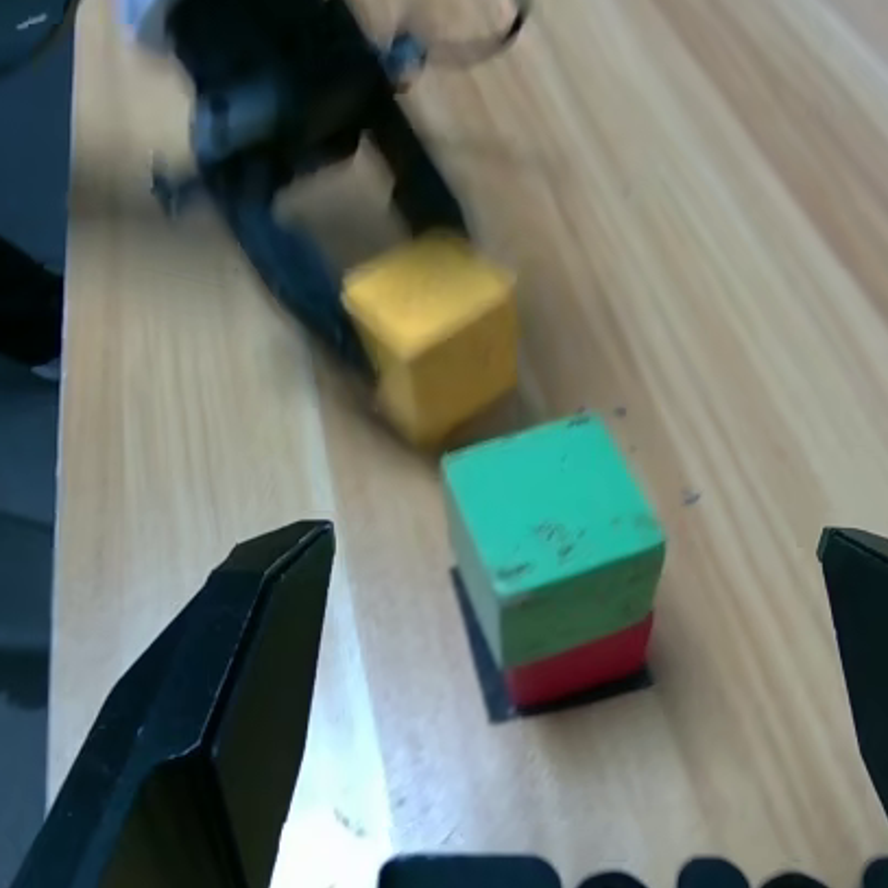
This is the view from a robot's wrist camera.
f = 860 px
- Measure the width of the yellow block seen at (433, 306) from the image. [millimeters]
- 47 millimeters
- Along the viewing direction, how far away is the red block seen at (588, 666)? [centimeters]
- 23.7 centimeters
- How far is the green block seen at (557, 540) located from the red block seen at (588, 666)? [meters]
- 0.052 meters
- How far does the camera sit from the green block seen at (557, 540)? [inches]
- 7.9 inches
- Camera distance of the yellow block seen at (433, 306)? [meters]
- 0.268 meters
